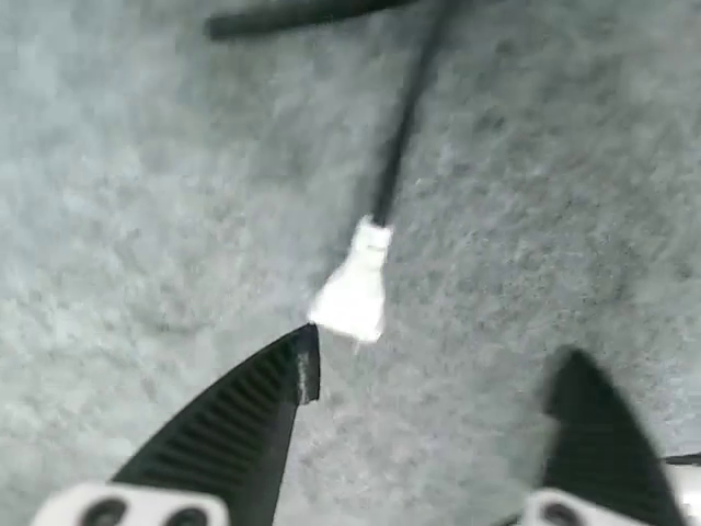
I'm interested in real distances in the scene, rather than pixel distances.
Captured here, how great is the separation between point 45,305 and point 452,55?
152 mm

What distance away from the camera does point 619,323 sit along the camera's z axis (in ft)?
0.569

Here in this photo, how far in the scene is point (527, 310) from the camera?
6.71 inches

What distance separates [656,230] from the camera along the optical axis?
6.15 inches

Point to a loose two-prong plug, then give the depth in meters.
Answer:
[353, 294], 0.167 meters

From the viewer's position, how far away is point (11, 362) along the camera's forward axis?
0.178m

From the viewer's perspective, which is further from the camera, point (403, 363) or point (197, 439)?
point (403, 363)

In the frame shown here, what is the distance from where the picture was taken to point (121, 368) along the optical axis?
0.181 metres

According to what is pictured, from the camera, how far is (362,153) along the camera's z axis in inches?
5.65

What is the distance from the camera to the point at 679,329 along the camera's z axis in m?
0.175

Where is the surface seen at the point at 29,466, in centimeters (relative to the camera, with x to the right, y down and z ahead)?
(-13.9, 8.5, 20.5)

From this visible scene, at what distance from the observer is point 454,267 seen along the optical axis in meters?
0.162

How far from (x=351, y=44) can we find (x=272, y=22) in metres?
0.021

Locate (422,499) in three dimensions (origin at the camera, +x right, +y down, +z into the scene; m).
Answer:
(0.027, 0.104, 0.218)

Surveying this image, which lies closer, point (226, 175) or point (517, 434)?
point (226, 175)

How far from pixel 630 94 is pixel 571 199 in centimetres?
3.2

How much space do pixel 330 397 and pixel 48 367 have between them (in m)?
0.103

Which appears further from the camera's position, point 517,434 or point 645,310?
point 517,434
